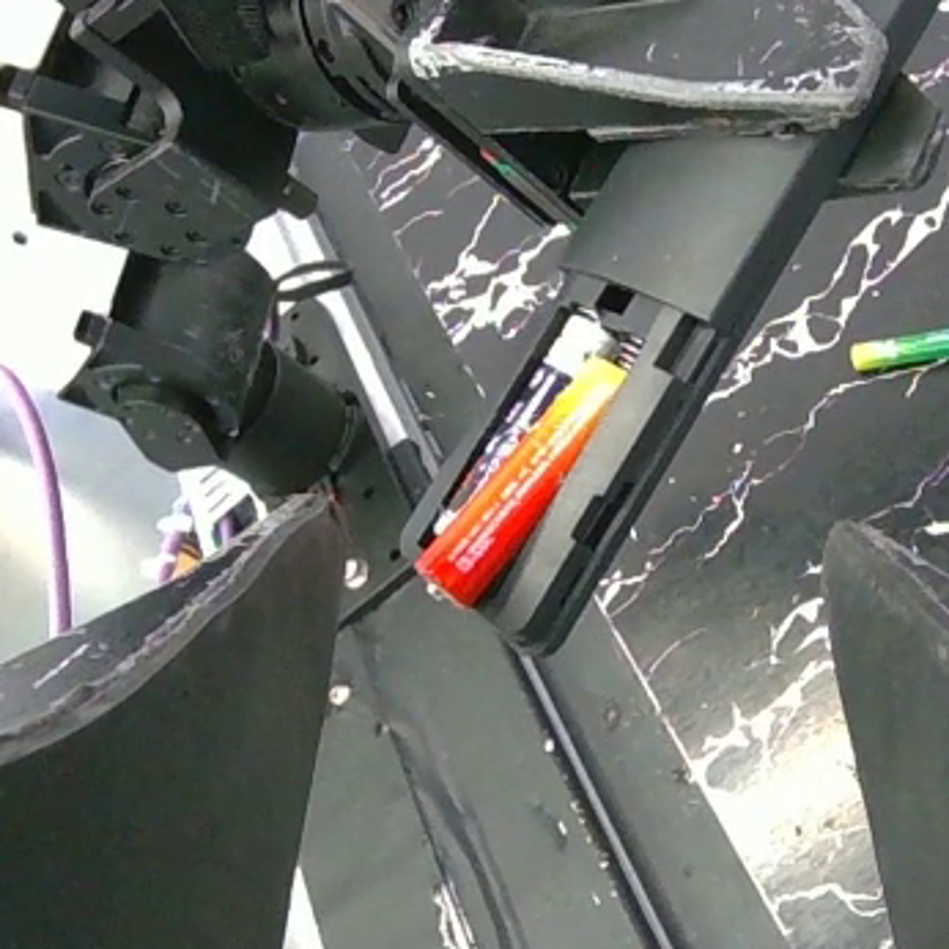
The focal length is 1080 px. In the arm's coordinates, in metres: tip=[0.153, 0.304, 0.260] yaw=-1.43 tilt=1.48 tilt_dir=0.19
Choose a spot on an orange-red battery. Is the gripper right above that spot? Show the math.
Orange-red battery: pixel (500, 517)
Going straight down, the gripper lands at: (605, 583)
Offset right in the picture ≈ -0.012 m
Offset up in the picture ≈ 0.009 m
Picture right, in the arm's axes = (cos(yaw), sin(yaw)) = (cos(-1.43), sin(-1.43)) = (0.140, -0.990)
Picture up, in the arm's axes = (-sin(yaw), cos(yaw)) = (0.990, 0.140)
Move = offset right × picture right + offset up × picture up = -0.012 × (0.140, -0.990) + 0.009 × (0.990, 0.140) = (0.007, 0.013) m
Goal = tip + move = (0.153, 0.304) + (0.007, 0.013) = (0.160, 0.317) m
Distance to move = √(0.007² + 0.013²) = 0.015 m
Lined up (within 0.02 m)? 0.015 < 0.02, so yes
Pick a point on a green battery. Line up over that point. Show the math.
Green battery: pixel (895, 352)
Going straight down, the gripper lands at: (605, 583)
Offset right in the picture ≈ 0.014 m
Offset up in the picture ≈ 0.182 m
Picture right, in the arm's axes = (cos(yaw), sin(yaw)) = (cos(-1.43), sin(-1.43)) = (0.140, -0.990)
Picture up, in the arm's axes = (-sin(yaw), cos(yaw)) = (0.990, 0.140)
Move = offset right × picture right + offset up × picture up = 0.014 × (0.140, -0.990) + 0.182 × (0.990, 0.140) = (0.182, 0.012) m
Goal = tip + move = (0.153, 0.304) + (0.182, 0.012) = (0.335, 0.316) m
Distance to move = √(0.182² + 0.012²) = 0.182 m
Lined up already (within 0.02 m)? 0.182 ≥ 0.02, so no
